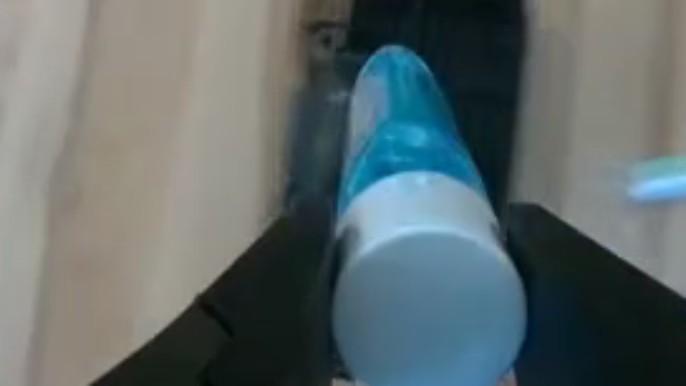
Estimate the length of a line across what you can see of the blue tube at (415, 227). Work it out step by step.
Real size: about 1.9 cm
Edge pixels: (334, 227), (500, 227)
Size in the image = 500 - 334 = 166 px
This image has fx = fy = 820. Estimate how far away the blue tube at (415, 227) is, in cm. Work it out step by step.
Distance = focal length * real size / size in the image = 820 * 1.9 / 166 = 9.4 cm
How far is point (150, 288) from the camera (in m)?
0.371
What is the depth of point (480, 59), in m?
0.354
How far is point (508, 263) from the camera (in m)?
0.087
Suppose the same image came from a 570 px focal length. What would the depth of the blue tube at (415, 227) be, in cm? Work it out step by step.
Distance = focal length * real size / size in the image = 570 * 1.9 / 166 = 6.5 cm
